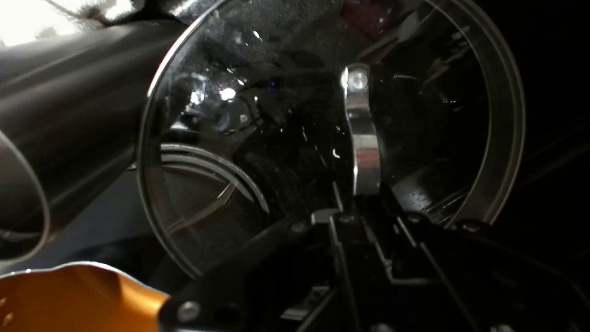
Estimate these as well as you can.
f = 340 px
the spot at pixel (236, 271) or the spot at pixel (100, 206) farther away	The spot at pixel (100, 206).
spatial distance the spot at pixel (76, 31) to the spot at pixel (236, 271)	207 millimetres.
camera-nearest of the spot at pixel (76, 31) and the spot at pixel (355, 265)	The spot at pixel (355, 265).
sensor-to-spot at pixel (231, 265) distance	100 millimetres.
